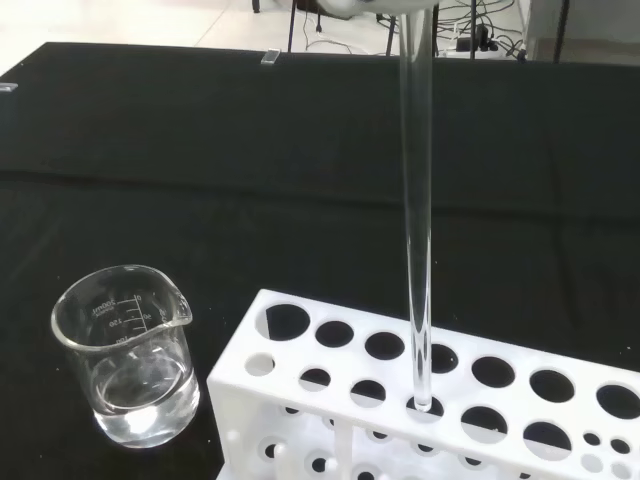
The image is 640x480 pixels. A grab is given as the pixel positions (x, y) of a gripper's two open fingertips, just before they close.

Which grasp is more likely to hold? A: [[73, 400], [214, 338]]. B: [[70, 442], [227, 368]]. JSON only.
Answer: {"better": "A", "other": "misses"}

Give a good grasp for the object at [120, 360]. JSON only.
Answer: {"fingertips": [[49, 367], [202, 311]]}

